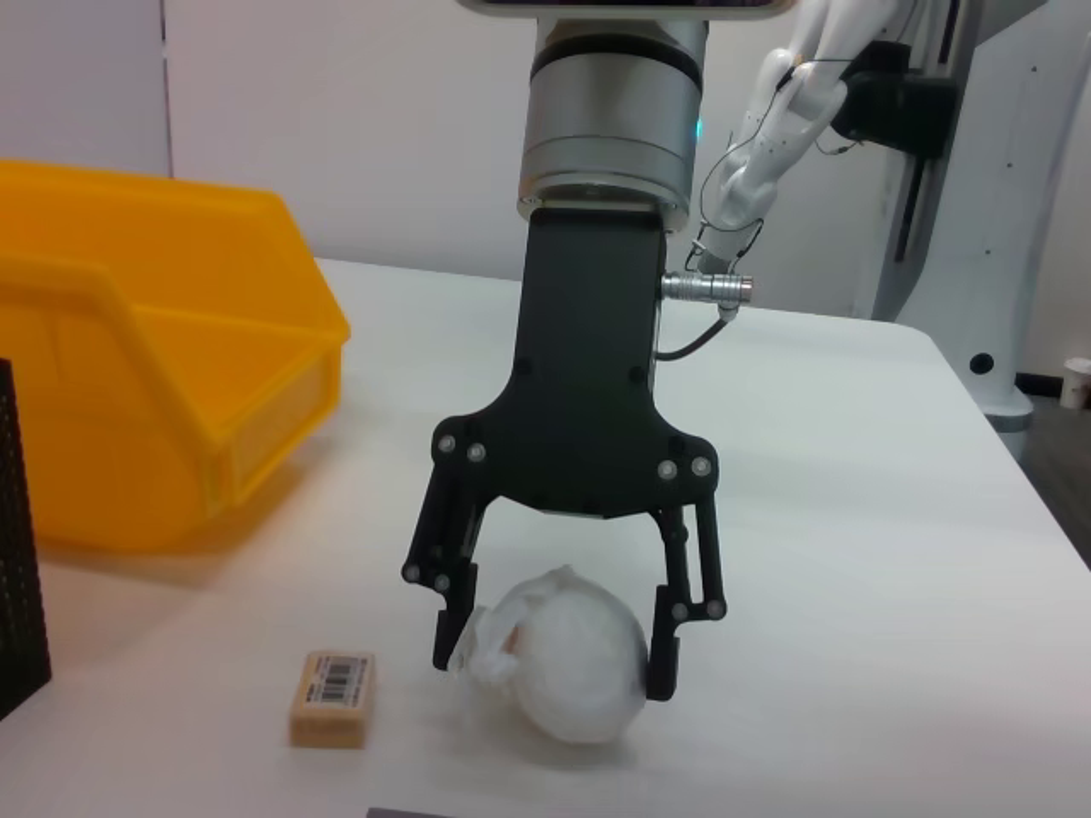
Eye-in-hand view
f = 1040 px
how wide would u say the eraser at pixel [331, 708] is roughly 0.023 meters
